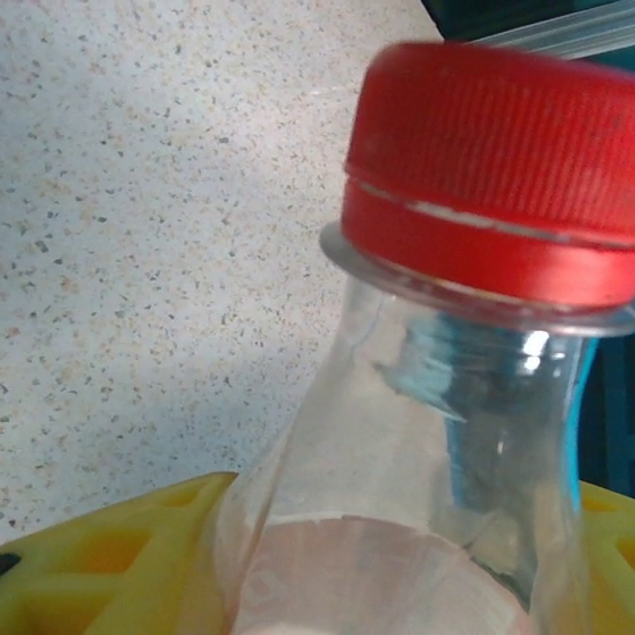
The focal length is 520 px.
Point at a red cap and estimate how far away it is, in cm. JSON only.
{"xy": [517, 159], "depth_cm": 5.6}
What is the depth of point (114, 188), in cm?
21.4
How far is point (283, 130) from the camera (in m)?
0.326
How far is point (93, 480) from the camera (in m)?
0.200
